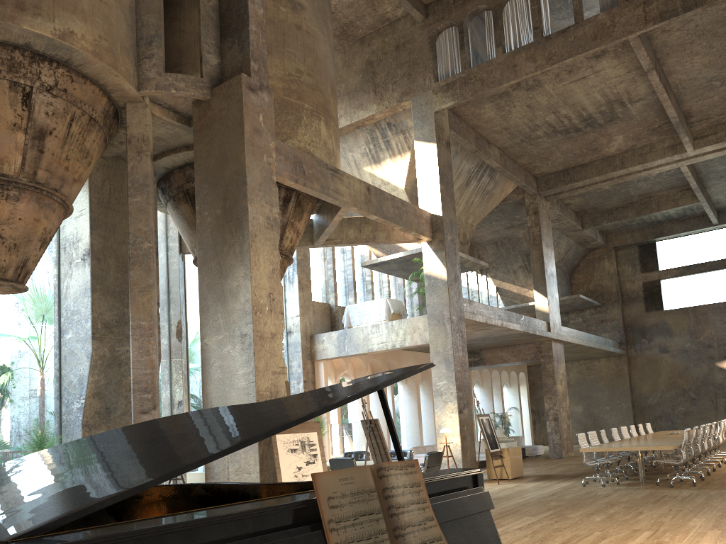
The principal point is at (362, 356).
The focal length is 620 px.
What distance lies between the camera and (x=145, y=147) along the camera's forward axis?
29.7 ft

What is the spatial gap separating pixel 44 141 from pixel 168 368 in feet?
106

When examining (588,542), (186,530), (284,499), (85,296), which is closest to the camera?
(186,530)

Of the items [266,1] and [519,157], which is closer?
[266,1]

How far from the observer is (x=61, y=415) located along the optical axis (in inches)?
420

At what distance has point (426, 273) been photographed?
14785 mm

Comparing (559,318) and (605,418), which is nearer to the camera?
(559,318)

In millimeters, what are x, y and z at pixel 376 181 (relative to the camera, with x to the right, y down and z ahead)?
(366, -4870, 17374)

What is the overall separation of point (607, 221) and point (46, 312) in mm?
35294

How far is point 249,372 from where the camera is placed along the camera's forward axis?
8.34 m

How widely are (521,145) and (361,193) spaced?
26.7 feet

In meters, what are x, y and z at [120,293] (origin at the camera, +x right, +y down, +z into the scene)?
(-4.19, -1.08, 10.78)

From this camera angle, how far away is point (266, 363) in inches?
333

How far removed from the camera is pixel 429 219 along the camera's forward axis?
14672mm

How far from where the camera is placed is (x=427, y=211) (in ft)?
48.7

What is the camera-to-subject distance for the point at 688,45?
13.8m

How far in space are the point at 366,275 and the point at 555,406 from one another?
292 inches

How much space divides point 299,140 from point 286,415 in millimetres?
10522

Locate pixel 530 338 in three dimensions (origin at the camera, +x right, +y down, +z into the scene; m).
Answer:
(5.32, -0.55, 19.76)

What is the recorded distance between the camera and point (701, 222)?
26161mm

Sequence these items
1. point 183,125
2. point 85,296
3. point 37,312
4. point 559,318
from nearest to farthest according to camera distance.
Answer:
point 183,125 < point 85,296 < point 559,318 < point 37,312

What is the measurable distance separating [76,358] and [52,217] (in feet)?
8.86

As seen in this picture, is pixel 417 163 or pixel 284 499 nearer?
pixel 284 499
